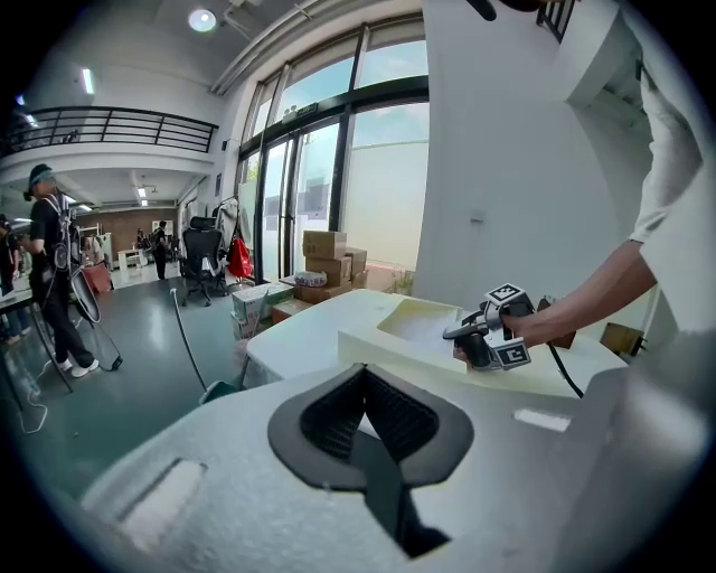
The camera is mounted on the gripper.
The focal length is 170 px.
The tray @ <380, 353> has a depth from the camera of 27.3 cm.
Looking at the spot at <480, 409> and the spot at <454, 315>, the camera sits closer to the spot at <480, 409>.
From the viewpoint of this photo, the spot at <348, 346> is 30.8 cm away.
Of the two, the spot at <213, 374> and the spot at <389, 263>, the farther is the spot at <389, 263>.
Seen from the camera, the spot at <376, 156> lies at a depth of 147.4 cm.
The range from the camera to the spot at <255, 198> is 231.3 cm.
